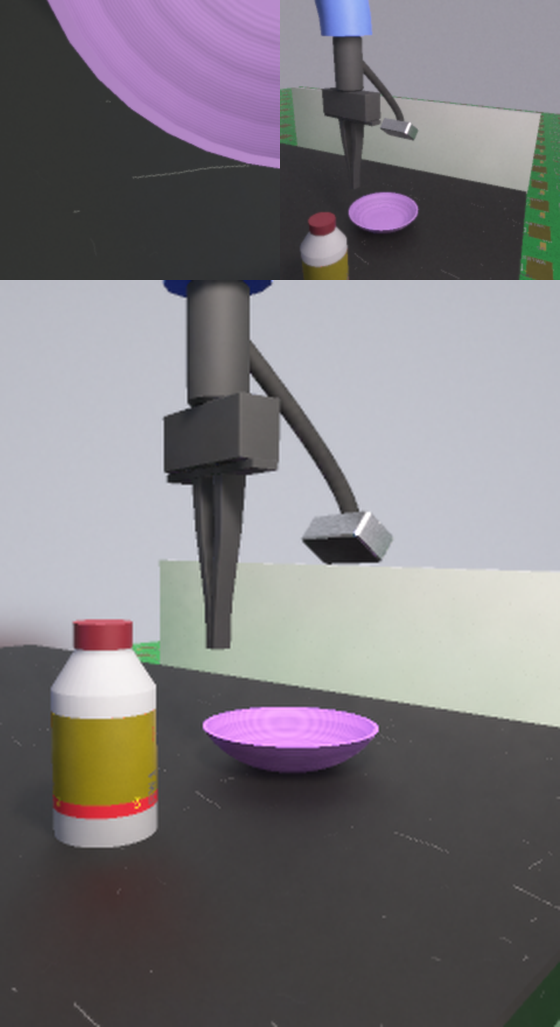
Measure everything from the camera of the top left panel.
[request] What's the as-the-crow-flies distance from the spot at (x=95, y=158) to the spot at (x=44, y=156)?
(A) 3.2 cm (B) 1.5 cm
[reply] B
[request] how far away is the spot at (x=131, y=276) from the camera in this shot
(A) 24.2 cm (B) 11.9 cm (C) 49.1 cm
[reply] A
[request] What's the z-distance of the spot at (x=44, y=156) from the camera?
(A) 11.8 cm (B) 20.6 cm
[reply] B
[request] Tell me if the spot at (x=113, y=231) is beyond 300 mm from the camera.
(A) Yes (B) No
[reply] B
